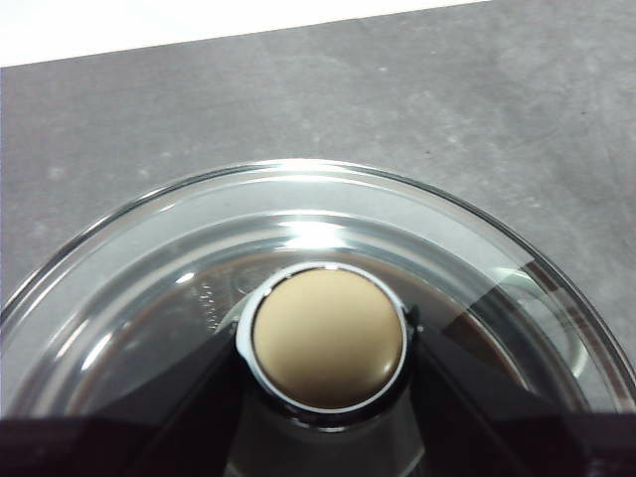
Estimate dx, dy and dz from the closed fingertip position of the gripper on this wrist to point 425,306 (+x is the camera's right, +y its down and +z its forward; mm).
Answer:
(39, -1, 42)

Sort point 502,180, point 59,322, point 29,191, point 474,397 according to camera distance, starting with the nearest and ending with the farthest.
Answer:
point 474,397 < point 59,322 < point 29,191 < point 502,180

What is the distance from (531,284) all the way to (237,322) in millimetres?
114

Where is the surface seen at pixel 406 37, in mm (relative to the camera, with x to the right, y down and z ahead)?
(118, -293, 657)

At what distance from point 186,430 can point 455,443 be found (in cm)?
5.2

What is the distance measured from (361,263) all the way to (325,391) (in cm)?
9.5

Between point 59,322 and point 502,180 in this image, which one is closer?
point 59,322

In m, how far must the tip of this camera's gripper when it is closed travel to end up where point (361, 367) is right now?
0.032

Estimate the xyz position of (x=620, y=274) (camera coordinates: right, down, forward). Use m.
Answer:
(0.270, 0.033, 0.416)

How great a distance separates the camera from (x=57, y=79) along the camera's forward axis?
53.8 centimetres

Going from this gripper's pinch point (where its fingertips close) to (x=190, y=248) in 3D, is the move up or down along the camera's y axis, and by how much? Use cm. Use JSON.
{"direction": "up", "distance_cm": 2.3}

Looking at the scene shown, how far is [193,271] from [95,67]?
1.635 feet

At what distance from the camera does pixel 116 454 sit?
0.062 m

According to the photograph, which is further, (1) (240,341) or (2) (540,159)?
(2) (540,159)

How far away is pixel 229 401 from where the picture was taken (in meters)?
0.105

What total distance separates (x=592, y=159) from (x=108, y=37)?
1.932 feet

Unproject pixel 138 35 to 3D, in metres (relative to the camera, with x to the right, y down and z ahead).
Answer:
(-0.233, -0.254, 0.565)

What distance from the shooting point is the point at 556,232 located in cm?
44.3

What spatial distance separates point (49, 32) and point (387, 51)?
0.419 m

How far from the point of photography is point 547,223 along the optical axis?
0.449 metres

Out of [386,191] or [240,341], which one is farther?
[386,191]

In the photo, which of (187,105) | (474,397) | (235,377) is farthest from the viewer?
(187,105)

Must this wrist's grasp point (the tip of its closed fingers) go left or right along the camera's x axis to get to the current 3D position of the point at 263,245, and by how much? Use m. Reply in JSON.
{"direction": "left", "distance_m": 0.025}

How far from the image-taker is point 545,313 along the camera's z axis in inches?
6.66

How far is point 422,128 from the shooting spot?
1.730 ft

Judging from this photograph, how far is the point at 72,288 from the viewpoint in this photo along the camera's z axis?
0.547ft

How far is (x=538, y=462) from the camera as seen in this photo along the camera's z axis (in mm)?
62
